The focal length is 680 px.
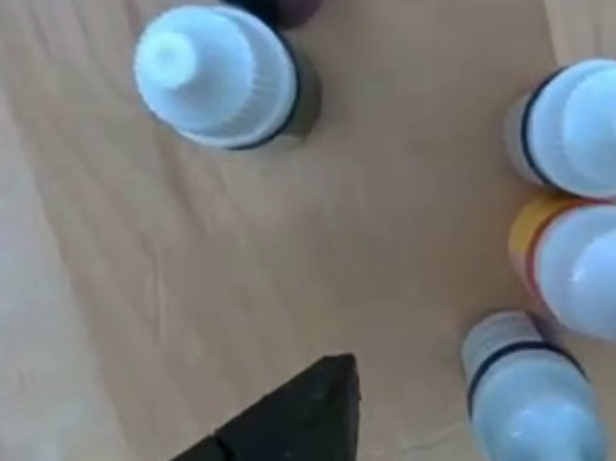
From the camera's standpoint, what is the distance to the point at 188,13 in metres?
0.081

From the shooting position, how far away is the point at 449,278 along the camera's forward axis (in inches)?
4.67

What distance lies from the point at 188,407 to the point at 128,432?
1.2 cm

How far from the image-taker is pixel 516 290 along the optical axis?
11.7 centimetres

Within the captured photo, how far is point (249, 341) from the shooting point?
0.413 feet

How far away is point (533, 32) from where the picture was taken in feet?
0.366

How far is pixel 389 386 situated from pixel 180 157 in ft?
0.181

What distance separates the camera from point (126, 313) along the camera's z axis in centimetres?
12.9

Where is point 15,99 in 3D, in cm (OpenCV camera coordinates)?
(-4.9, -2.2, 12.7)

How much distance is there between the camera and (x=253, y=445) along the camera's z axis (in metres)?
0.074

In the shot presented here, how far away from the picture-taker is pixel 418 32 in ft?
0.377

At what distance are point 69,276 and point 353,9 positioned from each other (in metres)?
0.069

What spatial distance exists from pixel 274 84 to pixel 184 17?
0.041 ft

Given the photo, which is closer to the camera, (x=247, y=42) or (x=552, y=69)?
(x=247, y=42)

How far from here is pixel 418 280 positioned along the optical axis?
0.120 metres

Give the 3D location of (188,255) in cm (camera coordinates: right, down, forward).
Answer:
(-2.0, 0.5, 12.6)

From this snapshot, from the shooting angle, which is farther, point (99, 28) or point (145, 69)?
point (99, 28)

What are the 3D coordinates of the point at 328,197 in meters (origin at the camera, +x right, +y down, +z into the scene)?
(0.004, -0.006, 0.121)

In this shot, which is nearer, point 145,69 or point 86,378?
point 145,69

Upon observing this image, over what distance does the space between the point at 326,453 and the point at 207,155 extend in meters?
0.059
